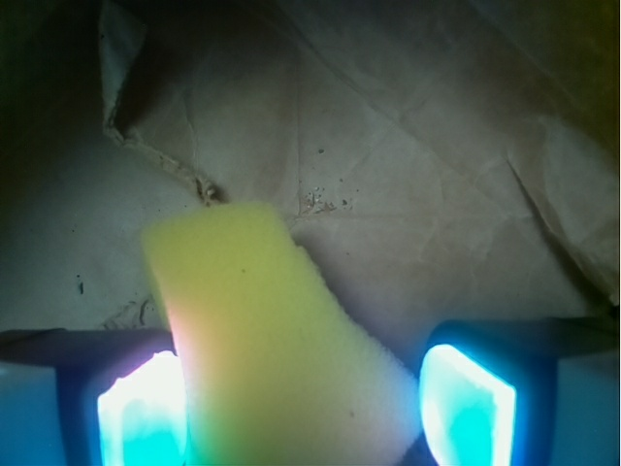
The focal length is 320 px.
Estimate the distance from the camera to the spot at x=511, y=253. 3.0 in
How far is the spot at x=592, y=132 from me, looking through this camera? 2.4 in
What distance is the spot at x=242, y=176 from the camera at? 3.2 in
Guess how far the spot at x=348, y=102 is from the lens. 3.3 in
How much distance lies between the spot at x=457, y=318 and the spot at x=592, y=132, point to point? 2.0 in
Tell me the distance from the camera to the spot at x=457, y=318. 2.9 in
